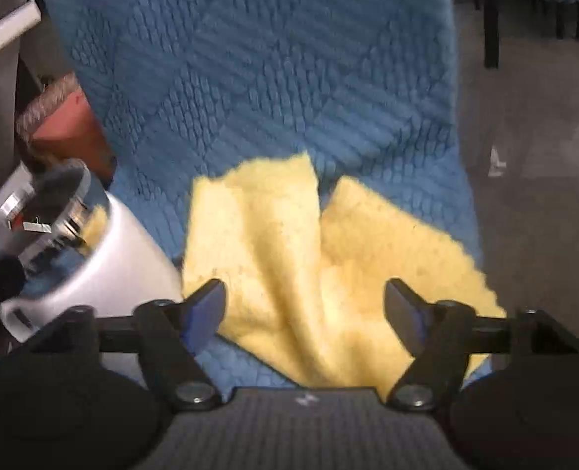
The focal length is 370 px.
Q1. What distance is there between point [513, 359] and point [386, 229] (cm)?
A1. 14.1

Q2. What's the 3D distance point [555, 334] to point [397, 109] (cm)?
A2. 20.3

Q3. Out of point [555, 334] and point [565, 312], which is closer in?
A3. point [555, 334]

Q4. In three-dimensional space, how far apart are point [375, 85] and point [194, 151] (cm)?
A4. 15.3

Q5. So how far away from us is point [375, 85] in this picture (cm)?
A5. 23.5

